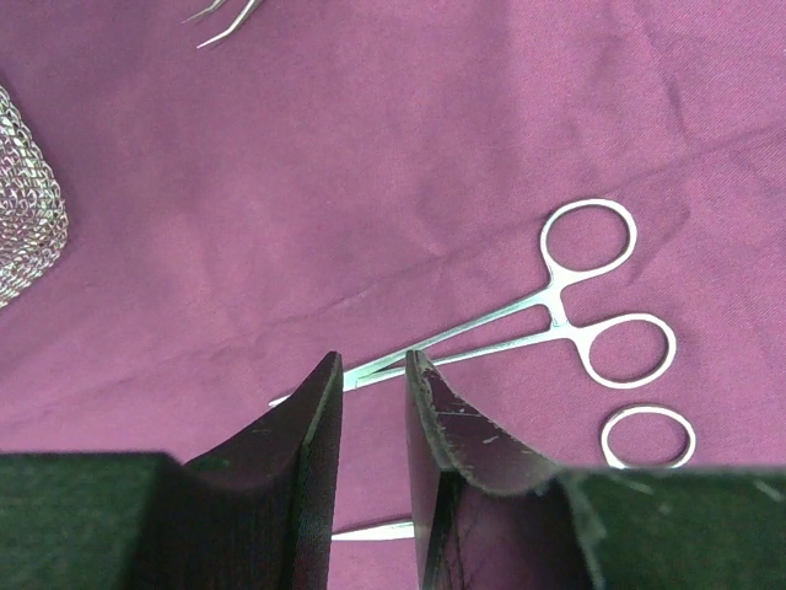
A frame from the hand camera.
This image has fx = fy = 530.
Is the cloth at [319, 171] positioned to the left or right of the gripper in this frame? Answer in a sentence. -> To line up with the cloth at [319, 171], the gripper must shift left.
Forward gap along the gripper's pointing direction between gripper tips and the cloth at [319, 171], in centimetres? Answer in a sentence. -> The forward offset of the cloth at [319, 171] from the gripper's fingertips along the tool axis is 8.8 centimetres.
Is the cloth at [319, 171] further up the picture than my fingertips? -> Yes.
